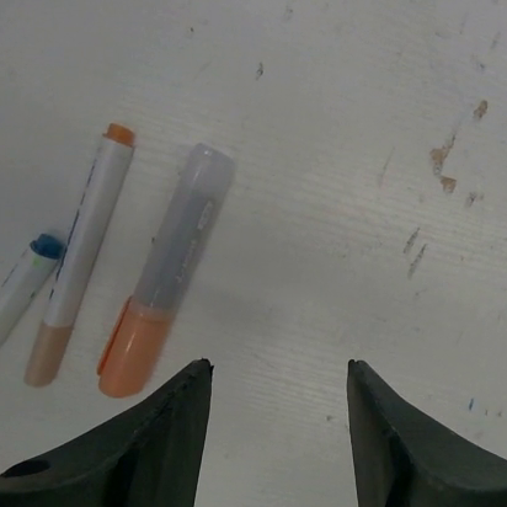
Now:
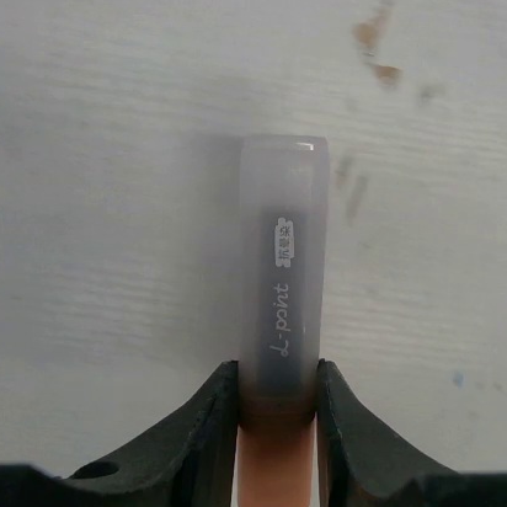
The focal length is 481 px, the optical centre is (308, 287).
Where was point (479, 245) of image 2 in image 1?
[495, 305]
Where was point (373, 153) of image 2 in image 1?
[432, 232]
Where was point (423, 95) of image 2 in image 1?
[469, 199]
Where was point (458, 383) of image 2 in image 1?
[470, 407]
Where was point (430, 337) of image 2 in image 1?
[454, 368]
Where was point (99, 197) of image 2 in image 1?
[245, 236]
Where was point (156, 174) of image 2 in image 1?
[287, 226]
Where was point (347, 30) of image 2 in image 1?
[426, 152]
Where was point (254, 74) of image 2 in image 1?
[362, 171]
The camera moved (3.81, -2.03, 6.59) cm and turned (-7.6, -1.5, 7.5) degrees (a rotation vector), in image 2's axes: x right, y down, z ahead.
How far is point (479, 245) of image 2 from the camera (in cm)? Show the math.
In image 1: (495, 305)
Lens distortion: small
Corrected for the turn = (495, 305) rotated by (7.6, 1.5, -7.5) degrees = (508, 215)
Shift in y = 215 - 245 = -30 px
Pixels from centre = 215 - 287 = -72 px
Depth = (focal length · move down - pixels from centre · move ahead) / shift = (481 · (-2.03) - (-72) · 6.59) / (-30) = (-976.43 - (-474.48)) / (-30) = -501.95 / (-30) = 16.7 cm
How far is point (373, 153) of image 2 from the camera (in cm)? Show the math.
In image 1: (432, 232)
Lens distortion: small
Corrected for the turn = (432, 232) rotated by (7.6, 1.5, -7.5) degrees = (436, 148)
Shift in x = 436 - 373 = 63 px
Pixels from centre = 436 - 308 = 128 px
Depth = (focal length · move right - pixels from centre · move ahead) / shift = (481 · 3.81 - 128 · 6.59) / 63 = (1832.61 - 843.52) / 63 = 989.09 / 63 = 15.7 cm
